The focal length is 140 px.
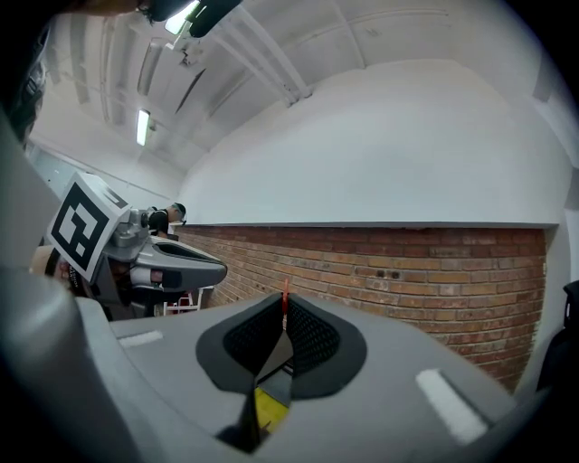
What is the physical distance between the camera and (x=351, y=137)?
667mm

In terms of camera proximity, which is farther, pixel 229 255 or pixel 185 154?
pixel 185 154

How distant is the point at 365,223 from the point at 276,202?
1.789 ft

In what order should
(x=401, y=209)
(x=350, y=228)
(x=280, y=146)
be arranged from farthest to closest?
(x=280, y=146), (x=350, y=228), (x=401, y=209)

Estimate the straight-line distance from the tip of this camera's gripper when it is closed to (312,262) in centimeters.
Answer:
69.4

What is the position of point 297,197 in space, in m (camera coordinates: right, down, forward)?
(0.053, -0.176, 0.784)

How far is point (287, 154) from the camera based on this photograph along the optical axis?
0.938 m

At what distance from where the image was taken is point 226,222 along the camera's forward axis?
1174mm

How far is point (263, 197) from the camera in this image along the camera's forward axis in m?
0.955

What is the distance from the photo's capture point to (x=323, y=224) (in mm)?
690

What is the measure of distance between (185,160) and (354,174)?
3.843 metres

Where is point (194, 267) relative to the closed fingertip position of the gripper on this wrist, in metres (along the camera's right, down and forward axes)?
(-0.087, -0.013, 0.014)

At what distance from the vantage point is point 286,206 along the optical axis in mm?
812

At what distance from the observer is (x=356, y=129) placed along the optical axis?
656mm

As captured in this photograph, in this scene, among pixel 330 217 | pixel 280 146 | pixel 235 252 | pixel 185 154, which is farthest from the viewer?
pixel 185 154

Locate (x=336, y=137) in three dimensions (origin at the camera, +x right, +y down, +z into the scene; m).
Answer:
(0.301, -0.559, 0.725)

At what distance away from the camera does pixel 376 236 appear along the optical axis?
607 millimetres

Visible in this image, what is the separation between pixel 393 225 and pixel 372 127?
1.885 ft

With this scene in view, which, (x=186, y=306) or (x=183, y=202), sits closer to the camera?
(x=186, y=306)

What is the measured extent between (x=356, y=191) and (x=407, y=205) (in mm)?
231

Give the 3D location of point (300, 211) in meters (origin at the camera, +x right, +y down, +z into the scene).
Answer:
(0.070, -0.091, 0.744)

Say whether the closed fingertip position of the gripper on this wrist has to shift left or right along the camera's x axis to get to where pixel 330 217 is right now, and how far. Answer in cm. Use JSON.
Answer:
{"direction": "right", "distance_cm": 21.1}

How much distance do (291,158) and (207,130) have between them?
207.7cm

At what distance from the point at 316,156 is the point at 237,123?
1750 mm

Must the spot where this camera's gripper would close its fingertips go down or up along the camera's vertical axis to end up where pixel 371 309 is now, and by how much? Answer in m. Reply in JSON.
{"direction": "down", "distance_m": 0.335}

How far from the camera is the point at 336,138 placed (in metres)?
0.720
